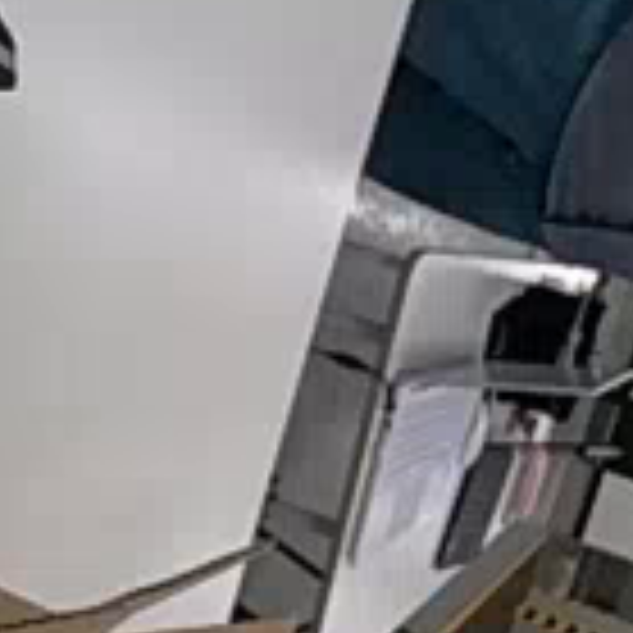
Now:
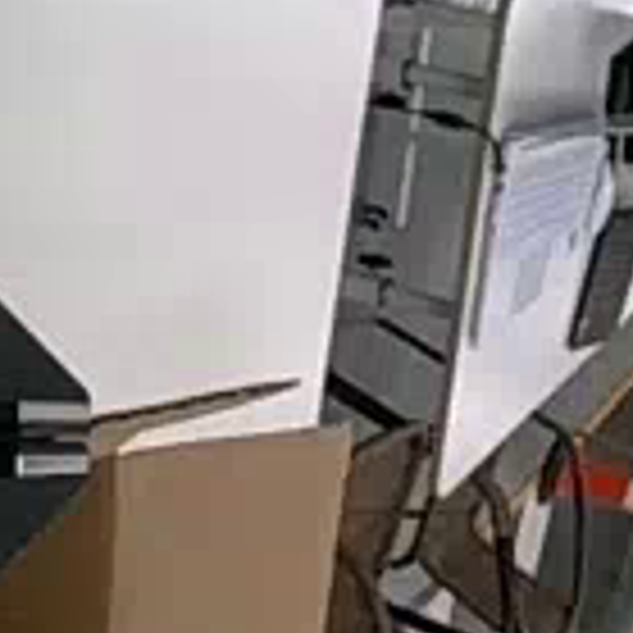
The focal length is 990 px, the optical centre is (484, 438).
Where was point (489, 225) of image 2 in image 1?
[376, 457]
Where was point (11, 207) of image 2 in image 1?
[21, 462]
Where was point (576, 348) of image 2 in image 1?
[442, 568]
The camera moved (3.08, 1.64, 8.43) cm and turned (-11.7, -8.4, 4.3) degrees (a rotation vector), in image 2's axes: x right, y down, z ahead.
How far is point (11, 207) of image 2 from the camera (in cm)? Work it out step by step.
Same point in image 1: (21, 462)
Lens distortion: small
Corrected for the turn = (21, 462) rotated by (11.7, 8.4, -4.3) degrees = (179, 290)
Shift in x = 179 - 11 = 168 px
Pixels from centre = 179 - 484 = -305 px
Depth = (focal length * move right - pixels from centre * move ahead) / shift = (990 * 3.08 - (-305) * 8.43) / 168 = (3049.2 - (-2571.15)) / 168 = 5620.35 / 168 = 33.5 cm
